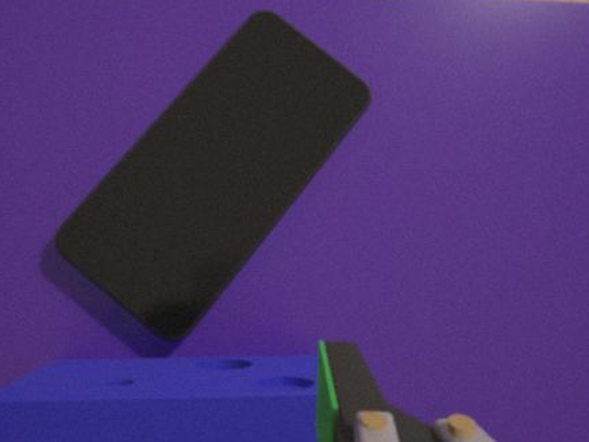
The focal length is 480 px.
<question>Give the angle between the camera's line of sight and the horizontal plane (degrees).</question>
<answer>79°.</answer>
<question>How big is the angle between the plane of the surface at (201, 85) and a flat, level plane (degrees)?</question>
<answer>1°.</answer>
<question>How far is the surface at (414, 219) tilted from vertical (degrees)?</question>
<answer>90°.</answer>
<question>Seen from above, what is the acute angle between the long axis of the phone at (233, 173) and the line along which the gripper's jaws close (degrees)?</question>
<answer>53°.</answer>
